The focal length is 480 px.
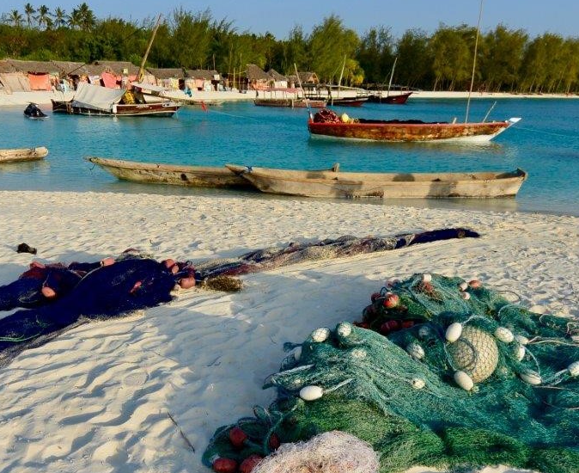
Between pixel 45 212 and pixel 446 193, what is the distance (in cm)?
992

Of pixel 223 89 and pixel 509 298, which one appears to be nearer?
pixel 509 298

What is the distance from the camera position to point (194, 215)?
940cm

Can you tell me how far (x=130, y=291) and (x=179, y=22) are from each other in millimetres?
71337

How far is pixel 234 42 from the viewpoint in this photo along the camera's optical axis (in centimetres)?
6699

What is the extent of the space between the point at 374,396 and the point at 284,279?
2.95 meters

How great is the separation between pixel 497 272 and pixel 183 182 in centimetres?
1017

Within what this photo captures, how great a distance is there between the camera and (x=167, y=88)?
53476 mm

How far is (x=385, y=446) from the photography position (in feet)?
8.81

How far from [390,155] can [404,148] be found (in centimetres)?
197

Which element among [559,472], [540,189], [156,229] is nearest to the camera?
[559,472]

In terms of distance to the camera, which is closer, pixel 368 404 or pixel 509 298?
pixel 368 404

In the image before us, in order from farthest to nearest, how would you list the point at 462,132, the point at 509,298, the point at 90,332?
1. the point at 462,132
2. the point at 509,298
3. the point at 90,332

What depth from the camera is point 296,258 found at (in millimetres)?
6395

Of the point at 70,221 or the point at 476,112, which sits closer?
the point at 70,221

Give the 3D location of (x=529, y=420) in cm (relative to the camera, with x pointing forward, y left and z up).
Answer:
(319, -159, -122)

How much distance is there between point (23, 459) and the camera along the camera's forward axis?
2.82m

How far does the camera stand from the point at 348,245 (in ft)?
22.6

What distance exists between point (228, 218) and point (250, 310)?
450 centimetres

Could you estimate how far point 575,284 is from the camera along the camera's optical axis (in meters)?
5.89

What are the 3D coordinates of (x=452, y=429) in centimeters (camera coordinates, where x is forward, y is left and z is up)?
(292, -99, -117)

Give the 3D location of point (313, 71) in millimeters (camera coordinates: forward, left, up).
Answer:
(77196, -3780, 26337)

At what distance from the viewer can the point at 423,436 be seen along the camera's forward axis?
2.81 m
